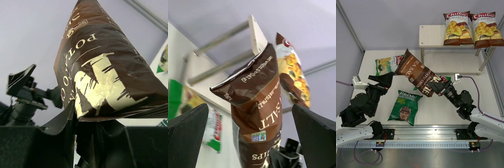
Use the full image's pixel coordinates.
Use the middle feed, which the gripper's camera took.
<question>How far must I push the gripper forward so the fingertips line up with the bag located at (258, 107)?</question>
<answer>Around 3.6 cm to go.</answer>
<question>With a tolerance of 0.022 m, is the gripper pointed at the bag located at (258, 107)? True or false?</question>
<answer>false</answer>
